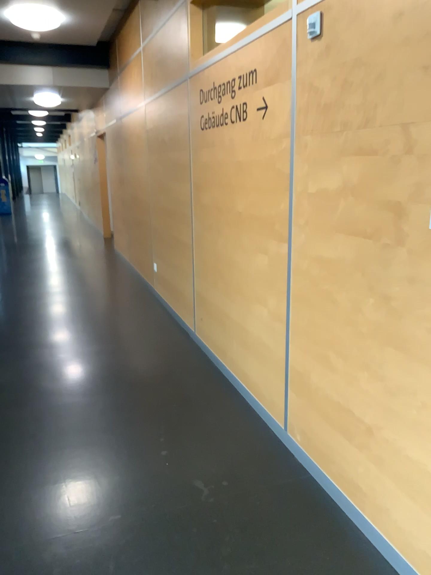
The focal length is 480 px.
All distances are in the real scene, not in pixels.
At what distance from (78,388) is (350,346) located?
2.00m

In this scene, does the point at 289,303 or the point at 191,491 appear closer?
the point at 191,491

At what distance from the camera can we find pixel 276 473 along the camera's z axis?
2289 millimetres

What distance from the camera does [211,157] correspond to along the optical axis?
3250 millimetres

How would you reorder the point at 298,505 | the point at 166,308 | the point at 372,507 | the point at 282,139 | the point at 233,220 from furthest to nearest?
the point at 166,308 > the point at 233,220 > the point at 282,139 > the point at 298,505 > the point at 372,507

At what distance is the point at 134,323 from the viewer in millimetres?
4496

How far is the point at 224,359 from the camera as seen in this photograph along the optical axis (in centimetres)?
340

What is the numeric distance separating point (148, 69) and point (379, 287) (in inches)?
155

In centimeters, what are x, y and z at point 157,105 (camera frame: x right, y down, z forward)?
(-54, -166, 455)

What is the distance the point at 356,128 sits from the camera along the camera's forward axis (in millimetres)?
1730

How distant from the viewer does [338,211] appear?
1.89m

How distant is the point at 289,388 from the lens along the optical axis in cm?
245

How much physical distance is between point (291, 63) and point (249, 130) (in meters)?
0.55

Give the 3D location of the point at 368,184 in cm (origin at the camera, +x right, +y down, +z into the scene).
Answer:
(54, -34, 170)

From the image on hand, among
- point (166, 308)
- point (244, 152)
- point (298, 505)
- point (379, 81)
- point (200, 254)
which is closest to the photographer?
point (379, 81)

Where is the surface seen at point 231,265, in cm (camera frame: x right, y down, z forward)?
(11, -10, 308)

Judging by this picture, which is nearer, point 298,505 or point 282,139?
point 298,505

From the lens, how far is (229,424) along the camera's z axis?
2734 millimetres

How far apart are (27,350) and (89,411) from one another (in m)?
1.28

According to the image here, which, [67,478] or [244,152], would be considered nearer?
[67,478]

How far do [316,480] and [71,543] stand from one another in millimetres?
1085

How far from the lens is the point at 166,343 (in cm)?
403

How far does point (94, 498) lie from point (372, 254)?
5.21 feet
